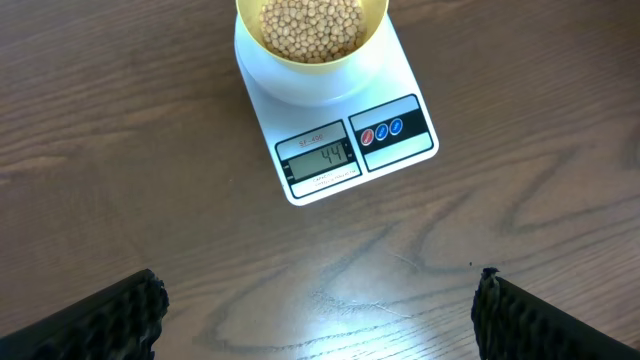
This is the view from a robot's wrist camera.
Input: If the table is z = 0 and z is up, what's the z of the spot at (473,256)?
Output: 0.0 centimetres.
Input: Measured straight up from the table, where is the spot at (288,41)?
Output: 5.4 centimetres.
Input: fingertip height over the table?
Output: 21.9 centimetres.
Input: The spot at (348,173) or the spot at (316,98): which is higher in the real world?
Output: The spot at (316,98).
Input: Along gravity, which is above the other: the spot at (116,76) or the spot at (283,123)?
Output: The spot at (283,123).
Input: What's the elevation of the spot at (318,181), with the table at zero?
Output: 1.7 centimetres.
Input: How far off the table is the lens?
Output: 31.7 centimetres.
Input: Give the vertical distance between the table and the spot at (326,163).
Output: 1.8 centimetres.
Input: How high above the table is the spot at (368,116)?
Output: 2.2 centimetres.
